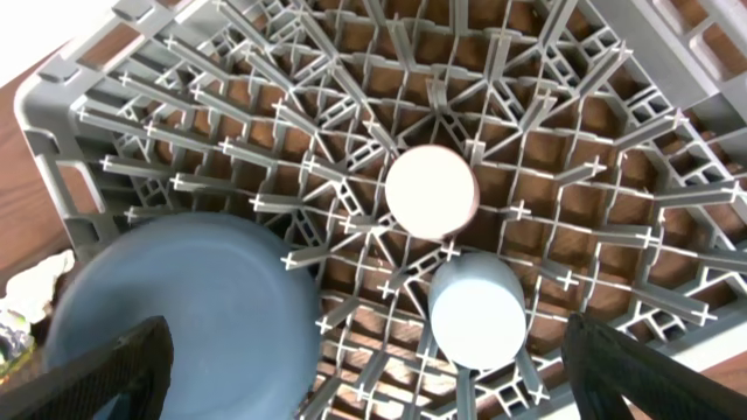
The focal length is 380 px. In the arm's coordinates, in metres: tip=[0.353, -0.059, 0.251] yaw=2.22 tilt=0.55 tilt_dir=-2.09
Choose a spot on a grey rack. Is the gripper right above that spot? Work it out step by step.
Grey rack: pixel (180, 116)
Spot straight below the gripper: (435, 267)
Error right in the image ~ -0.275 m
Error up in the image ~ 0.156 m
Image right, in the arm's axes = (cos(yaw), sin(yaw)) = (cos(2.22), sin(2.22)) = (-0.605, 0.797)
Image up, in the arm's axes = (-sin(yaw), cos(yaw)) = (-0.797, -0.605)
Move = error right * image right + error up * image up = -0.275 * (-0.605, 0.797) + 0.156 * (-0.797, -0.605) = (0.042, -0.314) m
New position = tip + move = (0.353, -0.059) + (0.042, -0.314) = (0.395, -0.373) m
Distance to move = sqrt(0.042**2 + (-0.314)**2) = 0.317 m
Lined up (within 0.02 m)? 0.317 >= 0.02, so no
